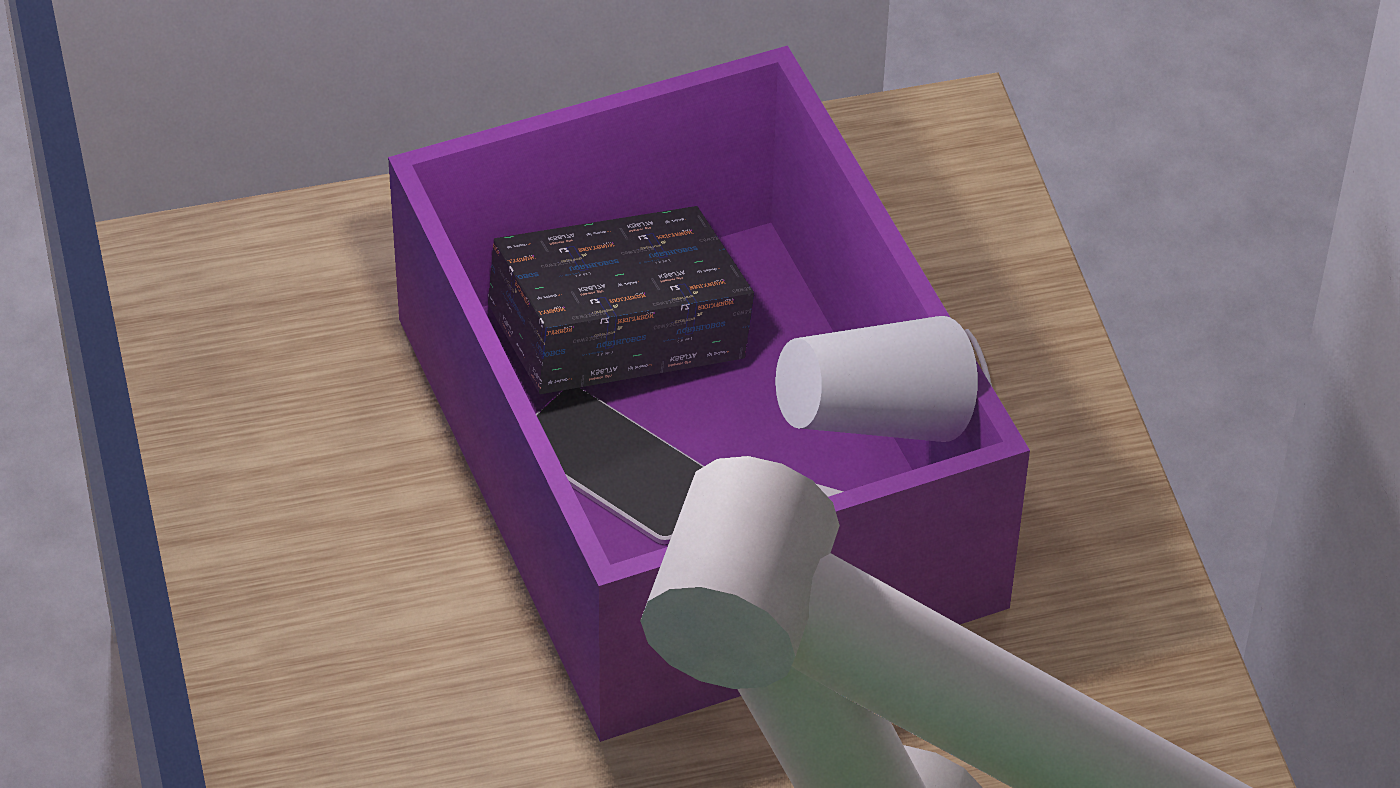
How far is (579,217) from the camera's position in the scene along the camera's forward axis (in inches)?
108.09

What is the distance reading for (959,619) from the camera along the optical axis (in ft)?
8.52

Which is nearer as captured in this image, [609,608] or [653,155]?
[609,608]

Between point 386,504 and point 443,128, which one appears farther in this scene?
point 443,128

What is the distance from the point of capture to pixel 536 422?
248.9cm

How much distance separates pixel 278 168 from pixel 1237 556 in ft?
3.60

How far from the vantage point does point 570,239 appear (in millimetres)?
2717

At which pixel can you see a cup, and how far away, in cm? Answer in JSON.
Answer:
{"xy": [881, 380], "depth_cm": 247.8}

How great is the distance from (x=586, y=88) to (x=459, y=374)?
2.351 ft

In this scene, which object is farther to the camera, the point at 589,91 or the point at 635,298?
the point at 589,91

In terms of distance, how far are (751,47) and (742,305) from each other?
2.141ft

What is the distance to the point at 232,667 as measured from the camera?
2568mm

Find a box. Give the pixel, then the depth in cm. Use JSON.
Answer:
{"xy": [619, 299], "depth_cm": 266.9}

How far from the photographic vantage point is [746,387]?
2730mm

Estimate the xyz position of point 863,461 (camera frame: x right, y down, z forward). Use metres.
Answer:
(0.115, 0.047, 2.688)

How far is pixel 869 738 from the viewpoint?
225.5 cm

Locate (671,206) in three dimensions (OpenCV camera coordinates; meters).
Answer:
(-0.021, -0.136, 2.776)

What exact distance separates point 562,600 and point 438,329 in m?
0.24

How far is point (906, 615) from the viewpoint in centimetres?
219.9
